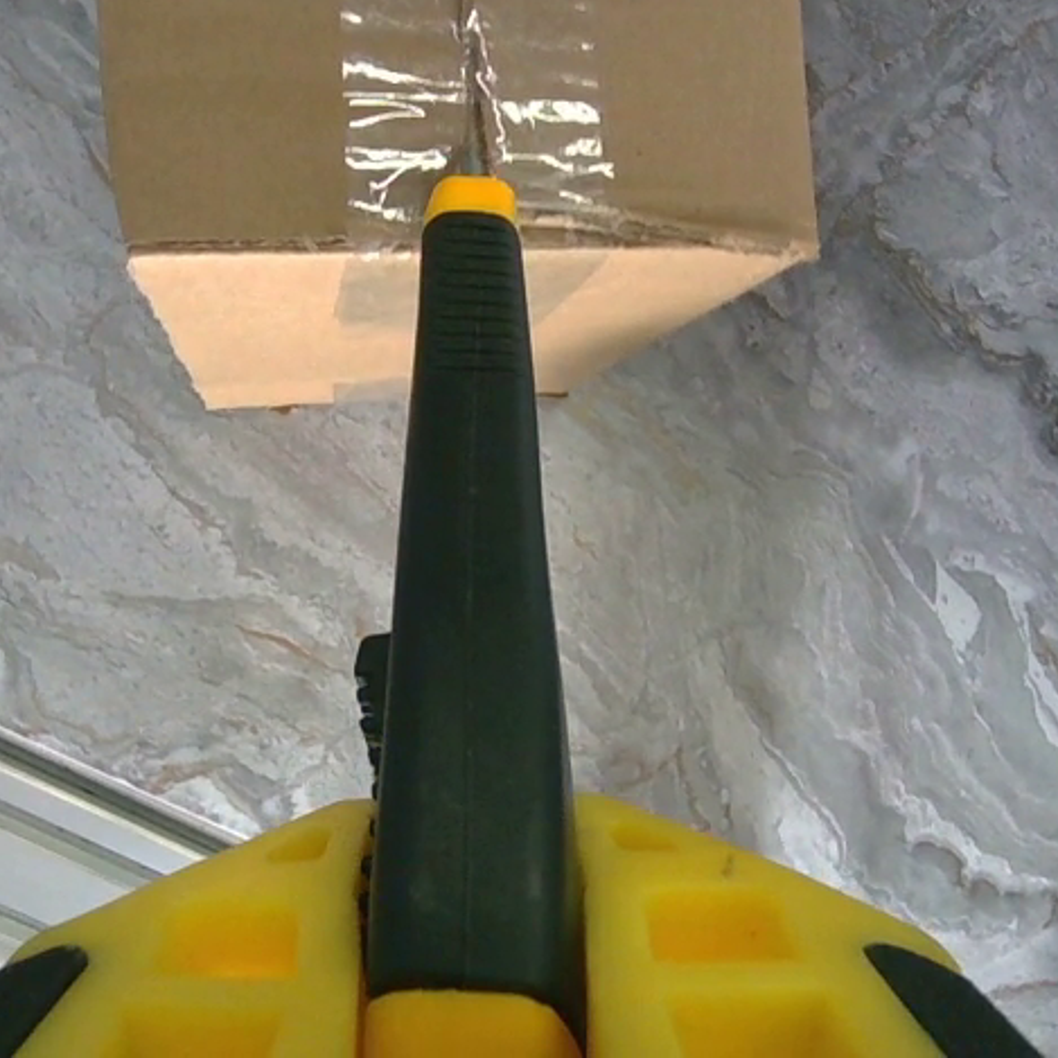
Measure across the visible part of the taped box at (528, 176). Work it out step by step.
Actual size ≈ 12.5 cm
Edge pixels: (116, 193), (808, 166)
Size in the image = √((808 − 116)² + (193 − 166)²) = 693 px
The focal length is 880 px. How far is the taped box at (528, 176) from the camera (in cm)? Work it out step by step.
Distance = focal length × actual size ÷ size in the image = 880 × 12.5 ÷ 693 = 15.9 cm
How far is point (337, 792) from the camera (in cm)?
31.2
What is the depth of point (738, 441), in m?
0.351
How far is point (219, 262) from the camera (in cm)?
15.0
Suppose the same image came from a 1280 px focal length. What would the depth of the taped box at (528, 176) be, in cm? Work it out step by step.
Distance = focal length × actual size ÷ size in the image = 1280 × 12.5 ÷ 693 = 23.1 cm
